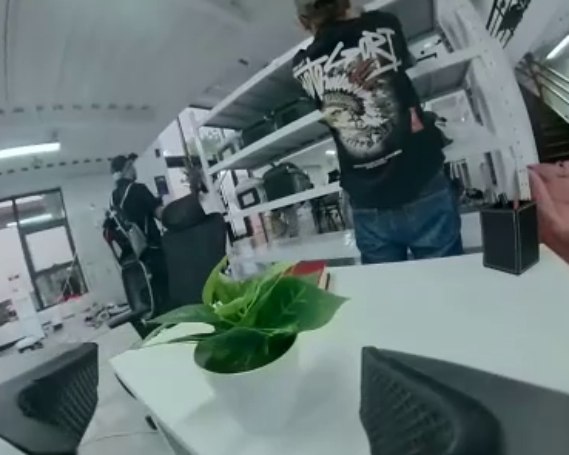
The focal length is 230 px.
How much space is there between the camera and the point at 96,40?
4.646 ft

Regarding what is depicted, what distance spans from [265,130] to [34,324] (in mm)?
4685

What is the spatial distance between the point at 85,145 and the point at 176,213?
147.41 inches

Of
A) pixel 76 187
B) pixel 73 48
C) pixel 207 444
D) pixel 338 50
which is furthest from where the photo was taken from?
pixel 76 187

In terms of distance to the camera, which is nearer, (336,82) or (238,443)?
(238,443)

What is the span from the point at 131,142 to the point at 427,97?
4646mm

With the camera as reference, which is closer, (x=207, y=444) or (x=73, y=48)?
(x=207, y=444)

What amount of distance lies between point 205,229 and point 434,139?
3.322 feet

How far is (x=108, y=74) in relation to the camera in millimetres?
1937

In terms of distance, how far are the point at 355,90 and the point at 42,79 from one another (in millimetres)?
2983

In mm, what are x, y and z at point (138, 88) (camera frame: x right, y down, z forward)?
(-1839, -1901, 2440)

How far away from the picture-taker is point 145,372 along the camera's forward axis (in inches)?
13.71

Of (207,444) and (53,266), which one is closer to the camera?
(207,444)

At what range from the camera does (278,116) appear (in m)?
1.672

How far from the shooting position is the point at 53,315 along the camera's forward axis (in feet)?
8.705

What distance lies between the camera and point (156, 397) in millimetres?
282

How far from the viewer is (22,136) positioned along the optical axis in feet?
6.075

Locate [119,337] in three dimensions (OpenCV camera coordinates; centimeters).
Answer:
(-200.8, 140.4, 227.3)

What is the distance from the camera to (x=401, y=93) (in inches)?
27.78

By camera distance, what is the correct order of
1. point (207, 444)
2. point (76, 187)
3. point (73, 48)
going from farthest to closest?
point (76, 187) > point (73, 48) > point (207, 444)

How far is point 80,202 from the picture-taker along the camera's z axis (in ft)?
12.061

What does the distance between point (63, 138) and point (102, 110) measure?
0.958 m

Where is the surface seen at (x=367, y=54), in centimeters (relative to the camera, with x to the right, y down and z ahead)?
(29.2, -54.7, 66.8)
